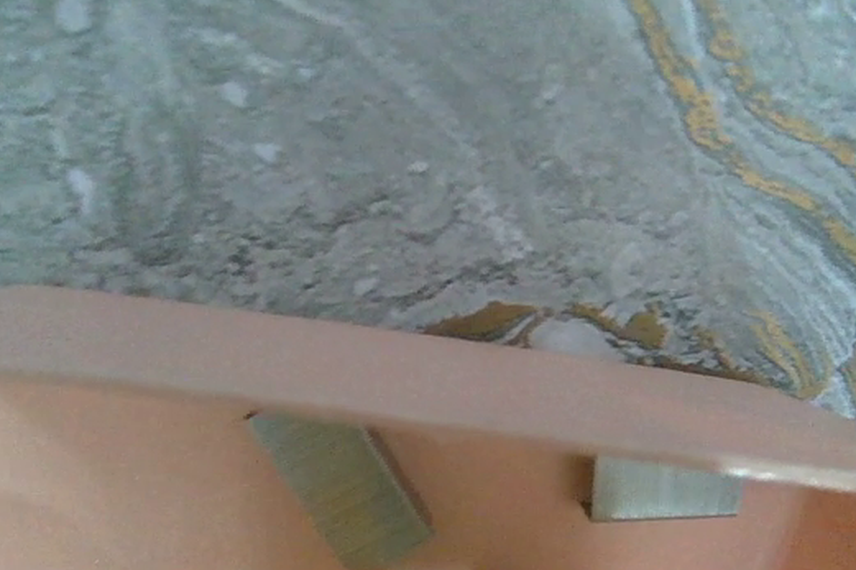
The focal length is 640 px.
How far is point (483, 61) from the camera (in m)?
0.071
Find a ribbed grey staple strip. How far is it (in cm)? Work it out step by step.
Location: (339, 467)
Opposite edges: (301, 504), (385, 448)
Apparent size = sqrt((385 - 301)^2 + (504 - 448)^2) = 101 px
Physical size: about 1.3 cm
Depth = focal length * physical size / apparent size = 640 * 1.3 / 101 = 8.2 cm
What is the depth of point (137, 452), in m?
0.084
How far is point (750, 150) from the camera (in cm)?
7.5
